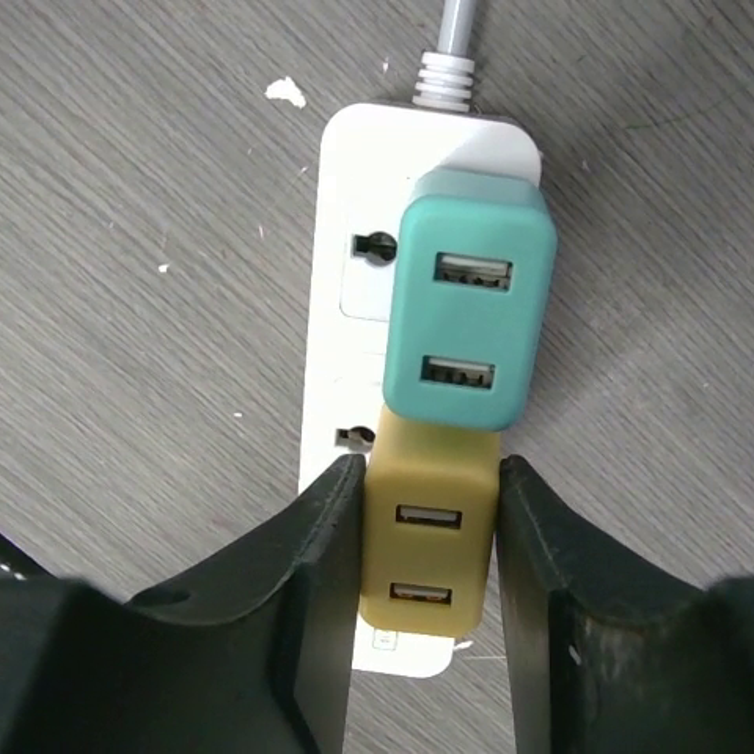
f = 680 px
- From the teal plug at x=475, y=228, how far is the yellow plug at x=432, y=472? Report lengths in millimeters.
= 44
- At what distance from the camera does the yellow plug at x=432, y=472 appear? Report lengths in millimeters.
= 123
- Report the longest visible dimension of the teal plug at x=475, y=228. Report lengths in millimeters.
= 45
